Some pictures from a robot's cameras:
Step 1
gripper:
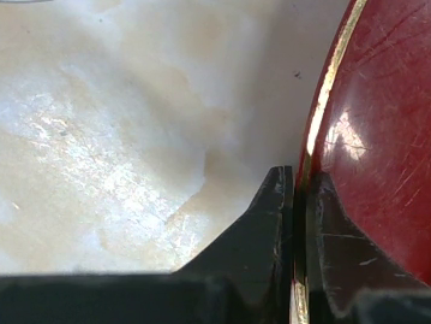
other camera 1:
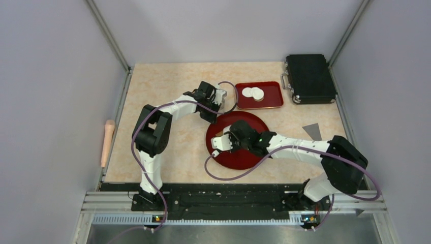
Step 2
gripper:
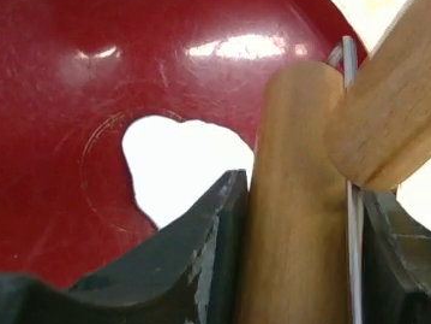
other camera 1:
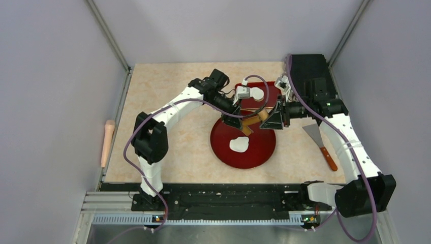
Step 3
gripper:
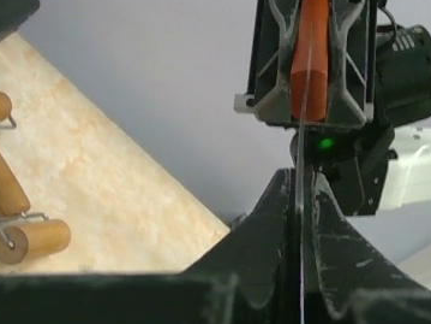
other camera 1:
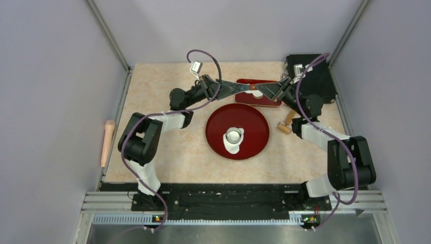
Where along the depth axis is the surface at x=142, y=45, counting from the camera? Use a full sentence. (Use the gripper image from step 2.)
The distance from the camera to the surface at x=142, y=45 is 30.3 cm.
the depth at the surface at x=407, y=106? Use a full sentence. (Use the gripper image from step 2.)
The range from the camera to the surface at x=407, y=106 is 9.7 cm.
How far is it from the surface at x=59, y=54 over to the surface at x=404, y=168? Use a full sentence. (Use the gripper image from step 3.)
The distance of the surface at x=59, y=54 from the surface at x=404, y=168 is about 53.5 cm.
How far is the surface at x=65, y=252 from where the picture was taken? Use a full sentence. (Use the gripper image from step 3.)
The range from the camera to the surface at x=65, y=252 is 51.4 cm.
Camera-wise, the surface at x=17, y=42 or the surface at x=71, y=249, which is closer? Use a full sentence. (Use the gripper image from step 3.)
Between the surface at x=17, y=42 and the surface at x=71, y=249, the lens is nearest to the surface at x=71, y=249.
